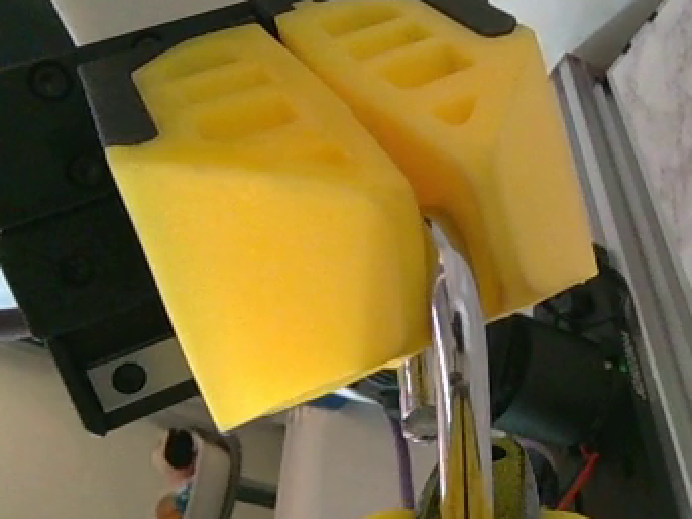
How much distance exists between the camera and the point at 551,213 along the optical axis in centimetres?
8.1

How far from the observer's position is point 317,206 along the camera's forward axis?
0.242 feet

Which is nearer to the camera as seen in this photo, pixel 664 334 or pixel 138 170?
pixel 138 170

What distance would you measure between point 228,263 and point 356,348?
1.6 centimetres

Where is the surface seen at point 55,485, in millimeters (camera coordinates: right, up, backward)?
(-881, -695, -2593)

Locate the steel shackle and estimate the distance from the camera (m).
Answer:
[463,344], 0.071 m

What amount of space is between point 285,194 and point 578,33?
1.956 feet

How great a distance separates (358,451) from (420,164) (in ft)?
2.418

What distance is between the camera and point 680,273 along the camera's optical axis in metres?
0.401

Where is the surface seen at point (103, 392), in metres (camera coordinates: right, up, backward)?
(-0.043, -0.024, -0.151)

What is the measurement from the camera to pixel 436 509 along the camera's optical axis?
77 millimetres

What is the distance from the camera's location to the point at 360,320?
0.250 feet

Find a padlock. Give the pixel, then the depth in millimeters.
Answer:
(479, 513), 72 millimeters

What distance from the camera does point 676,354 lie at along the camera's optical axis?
38.1cm

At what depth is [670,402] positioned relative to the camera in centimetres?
37.2

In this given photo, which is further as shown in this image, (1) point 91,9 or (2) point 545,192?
(1) point 91,9

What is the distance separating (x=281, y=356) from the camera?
0.272ft

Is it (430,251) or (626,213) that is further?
(626,213)

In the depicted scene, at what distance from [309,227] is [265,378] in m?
0.019
